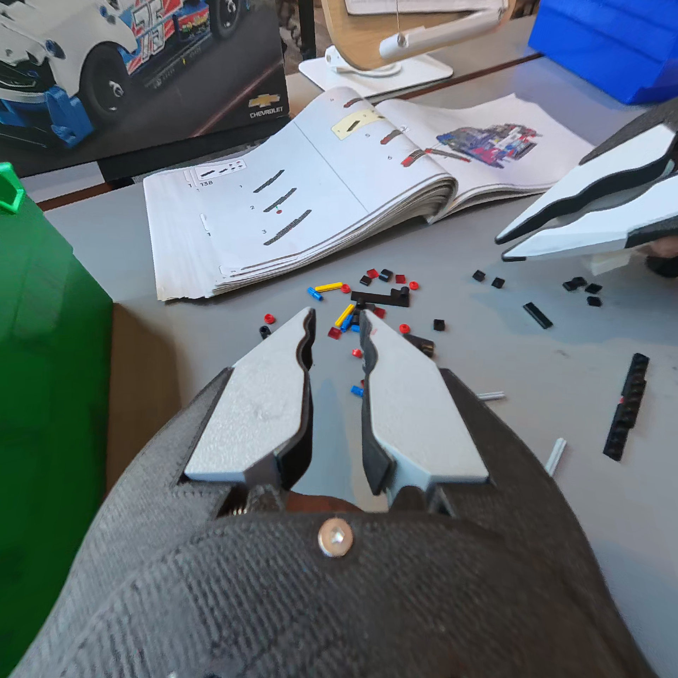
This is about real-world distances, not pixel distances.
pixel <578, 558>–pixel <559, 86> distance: 67 centimeters.
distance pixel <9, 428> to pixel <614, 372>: 34 centimeters.
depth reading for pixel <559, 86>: 45 centimeters.
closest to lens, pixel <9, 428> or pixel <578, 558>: Pixel <578, 558>.
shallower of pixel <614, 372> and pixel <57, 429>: Pixel <57, 429>.
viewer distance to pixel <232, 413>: 8 centimeters.
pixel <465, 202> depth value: 29 centimeters.
